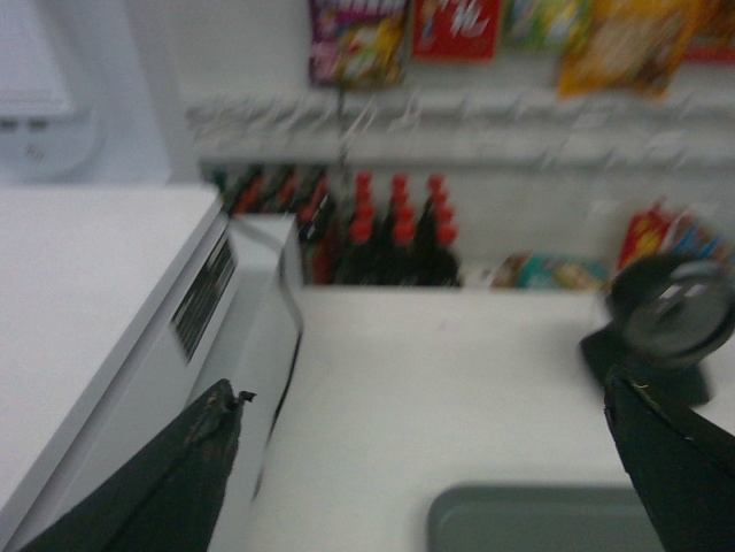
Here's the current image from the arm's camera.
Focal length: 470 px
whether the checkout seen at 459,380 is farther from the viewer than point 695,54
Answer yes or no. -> no
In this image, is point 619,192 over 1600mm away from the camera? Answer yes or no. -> no
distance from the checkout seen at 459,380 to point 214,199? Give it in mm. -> 279mm
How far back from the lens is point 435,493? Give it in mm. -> 353mm
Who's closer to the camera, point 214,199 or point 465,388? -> point 214,199
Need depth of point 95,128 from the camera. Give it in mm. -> 388mm
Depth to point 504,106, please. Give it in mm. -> 869mm
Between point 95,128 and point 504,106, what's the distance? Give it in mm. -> 709mm
